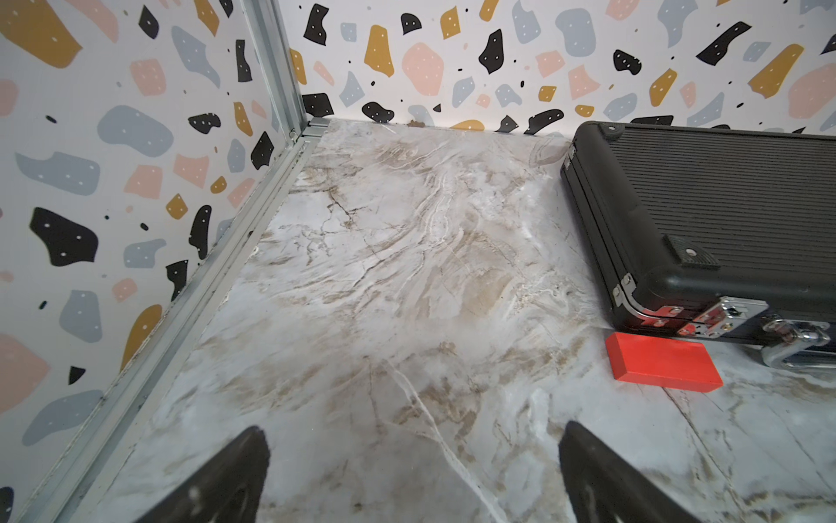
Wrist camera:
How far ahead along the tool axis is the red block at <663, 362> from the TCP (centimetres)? about 8.9 centimetres
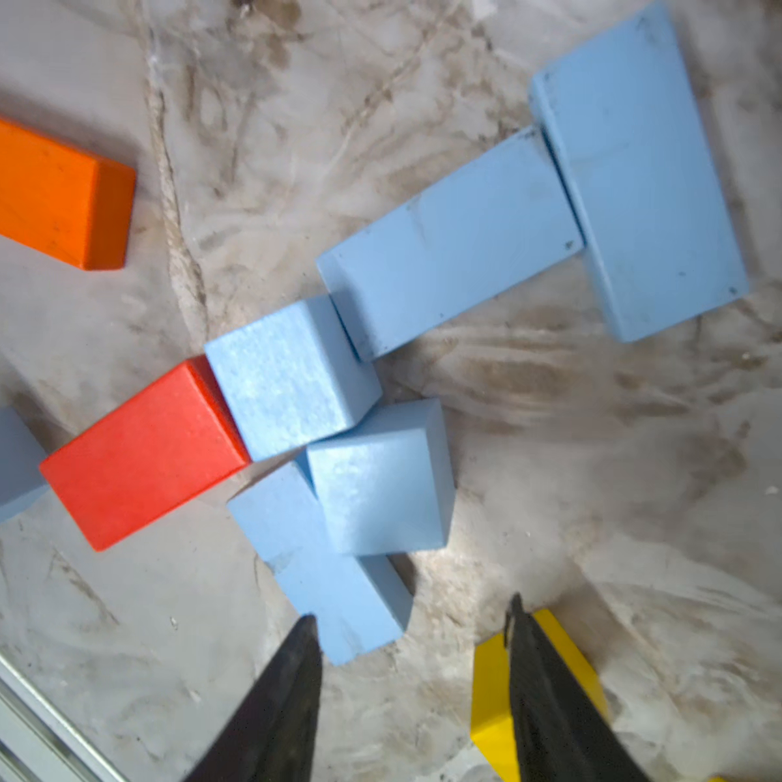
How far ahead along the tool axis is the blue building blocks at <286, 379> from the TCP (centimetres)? about 3.0 centimetres
